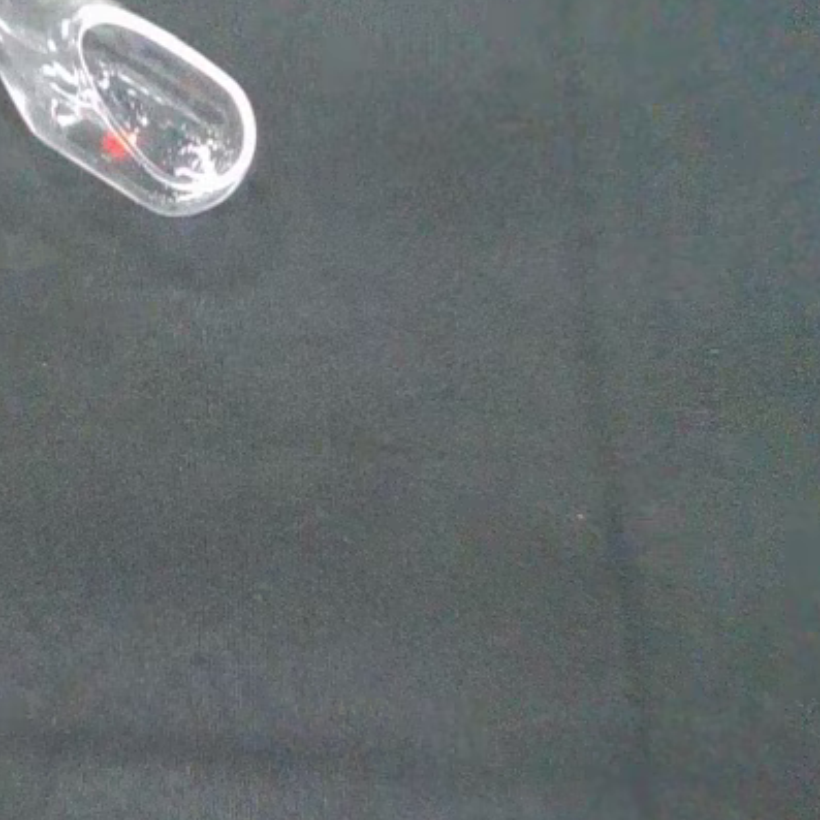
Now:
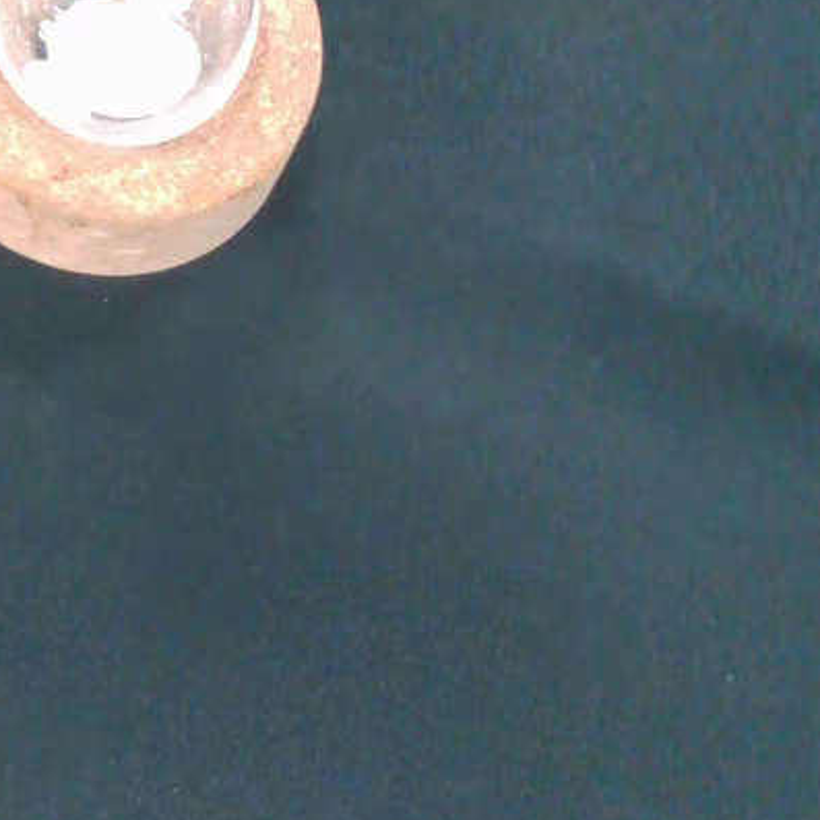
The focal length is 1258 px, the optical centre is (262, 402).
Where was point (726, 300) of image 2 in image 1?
[191, 720]
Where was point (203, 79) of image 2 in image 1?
out of view
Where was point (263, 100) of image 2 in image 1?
out of view
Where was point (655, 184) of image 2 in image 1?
[89, 608]
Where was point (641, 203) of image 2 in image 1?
[74, 636]
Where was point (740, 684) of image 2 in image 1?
out of view
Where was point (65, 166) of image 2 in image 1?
out of view
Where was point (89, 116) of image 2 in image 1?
out of view
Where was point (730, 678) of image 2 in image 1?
out of view
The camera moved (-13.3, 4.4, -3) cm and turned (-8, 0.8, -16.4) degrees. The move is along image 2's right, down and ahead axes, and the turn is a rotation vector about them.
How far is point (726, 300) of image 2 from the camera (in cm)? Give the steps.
Match in image 1: (191, 720)
Lens distortion: small
Without the rotation = (191, 720) rotated by (8, -0.8, 16.4) degrees = (115, 507)
Disparity in x = 115 - 726 = -611 px
Pixels from centre = 115 - 262 = -147 px
Depth = (focal length * move right - pixels from centre * move ahead) / disparity = (1258 * (-13.3) - (-147) * (-3)) / (-611) = (-16731.4 - 441) / (-611) = -17172.4 / (-611) = 28.1 cm
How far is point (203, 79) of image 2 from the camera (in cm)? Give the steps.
Match in image 1: out of view, so can't triangulate
Depth ~ 23.0 cm
